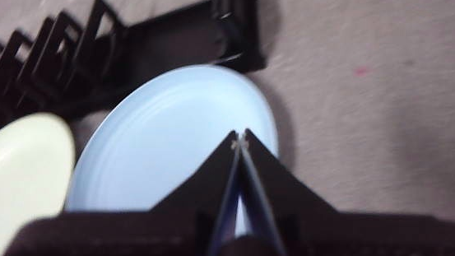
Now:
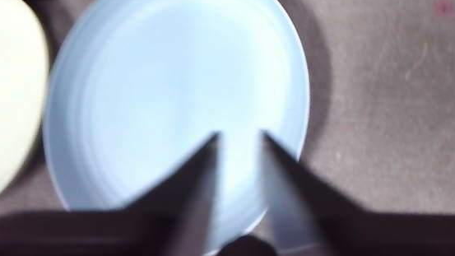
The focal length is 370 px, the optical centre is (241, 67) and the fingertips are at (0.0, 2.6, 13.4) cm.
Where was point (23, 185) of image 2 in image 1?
out of view
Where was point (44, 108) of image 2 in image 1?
[67, 194]
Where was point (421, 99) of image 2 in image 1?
[358, 132]
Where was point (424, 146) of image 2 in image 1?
[367, 165]
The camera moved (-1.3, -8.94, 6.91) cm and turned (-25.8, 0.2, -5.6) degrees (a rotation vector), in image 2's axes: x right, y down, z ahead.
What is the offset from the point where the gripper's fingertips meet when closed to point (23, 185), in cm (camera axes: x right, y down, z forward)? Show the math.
Same point in image 1: out of view, so can't triangulate
Depth by eye ≈ 31.2 cm
Right of the camera ≈ -18.2 cm
Down from the camera ≈ 9.9 cm
From the fingertips = (right, down, depth) - fingertips = (-18.2, 9.9, 31.2) - (0.0, 2.6, 13.4) = (-18.2, 7.3, 17.8) cm
Would closing now pinch that exact spot? no
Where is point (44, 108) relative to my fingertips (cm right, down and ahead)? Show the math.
Same point in image 1: (67, 194)
Lens distortion: small
Corrected for the turn = (67, 194) rotated by (25.8, -0.2, 5.6) degrees = (69, 6)
Shift in y = 6 - 108 = -102 px
Pixels from centre = 6 - 67 = -61 px
Depth = (focal length · move down - pixels from centre · move ahead) / shift = (370 · (-8.94) - (-61) · 6.91) / (-102) = (-3307.8 - (-421.51)) / (-102) = -2886.29 / (-102) = 28.3 cm
Right of the camera ≈ -14.9 cm
Down from the camera ≈ 3.1 cm
From the fingertips = (right, down, depth) - fingertips = (-14.9, 3.1, 28.3) - (0.0, 2.6, 13.4) = (-14.9, 0.5, 14.9) cm
Would closing now pinch that exact spot? no
